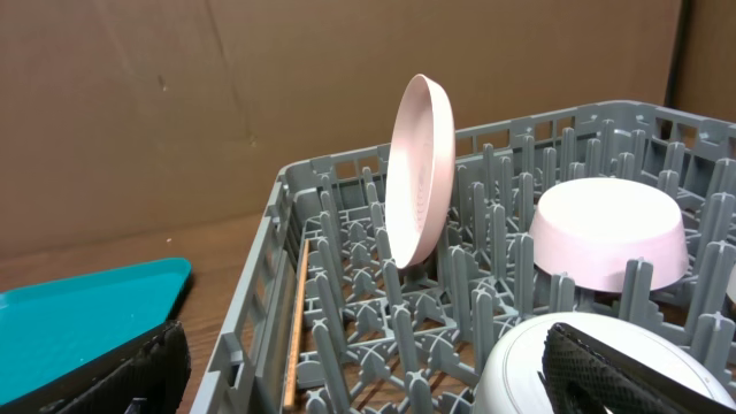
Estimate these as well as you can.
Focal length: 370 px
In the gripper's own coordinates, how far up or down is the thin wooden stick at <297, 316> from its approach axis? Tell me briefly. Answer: You'd move 168 mm down.
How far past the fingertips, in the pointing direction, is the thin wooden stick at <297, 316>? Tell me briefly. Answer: I'd say 202 mm.
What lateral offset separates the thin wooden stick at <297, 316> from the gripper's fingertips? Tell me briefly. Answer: Looks like 64 mm to the left.
